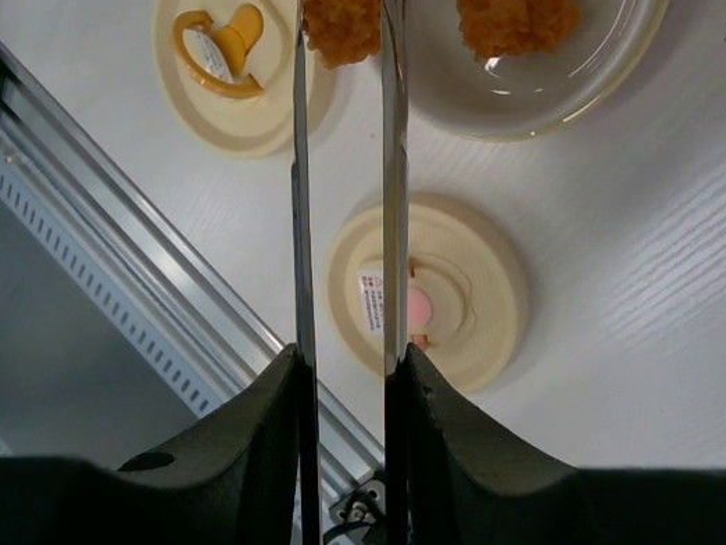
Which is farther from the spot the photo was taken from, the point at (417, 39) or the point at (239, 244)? The point at (239, 244)
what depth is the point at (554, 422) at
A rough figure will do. 12 inches
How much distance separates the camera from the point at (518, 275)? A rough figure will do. 11 inches
